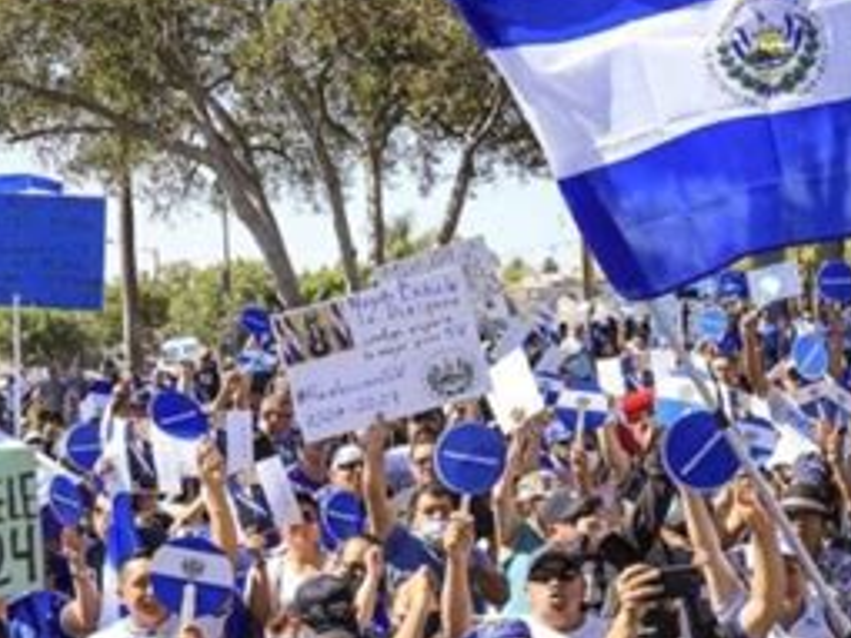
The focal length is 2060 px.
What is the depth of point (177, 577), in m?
6.336
